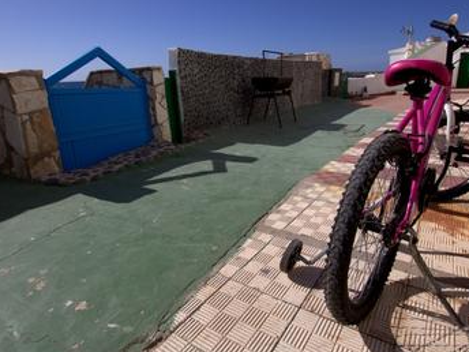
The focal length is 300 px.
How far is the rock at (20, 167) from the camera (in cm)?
394.7
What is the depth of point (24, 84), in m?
3.723
